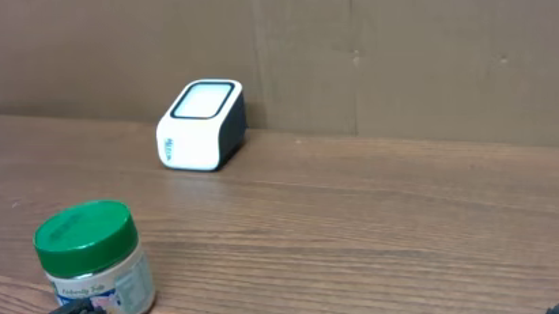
What's the distance to the brown cardboard wall located at (475, 14) from the camera position in inches?

~20.3in

I'm trying to figure out if the spot at (332, 36) or the spot at (75, 22) is closer to the camera. Which?

the spot at (332, 36)

Which is closer: the spot at (216, 37), the spot at (204, 252)?

the spot at (204, 252)

depth of the spot at (337, 4)
Answer in inches.

~22.9in

Find the depth of the spot at (385, 7). Answer in inches.

~21.9in

Estimate the camera's range to the spot at (255, 7). Answer in inches.

~24.9in

What distance is there between the brown cardboard wall located at (475, 14) and the spot at (216, 37) in inches?

~14.5in

